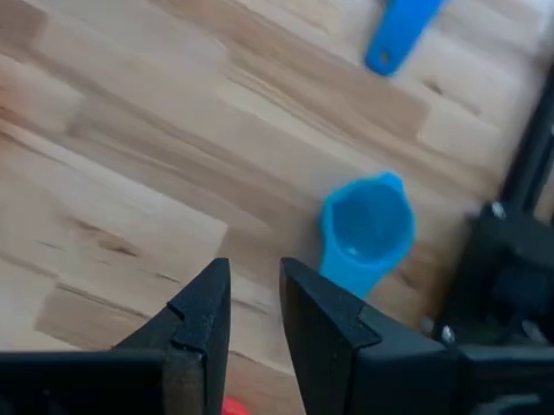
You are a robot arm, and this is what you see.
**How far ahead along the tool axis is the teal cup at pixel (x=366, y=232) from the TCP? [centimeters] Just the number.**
18.0

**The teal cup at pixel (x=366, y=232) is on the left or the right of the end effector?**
right

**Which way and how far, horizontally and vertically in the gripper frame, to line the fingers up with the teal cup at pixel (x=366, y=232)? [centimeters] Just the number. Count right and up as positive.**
(10.4, -6.8)

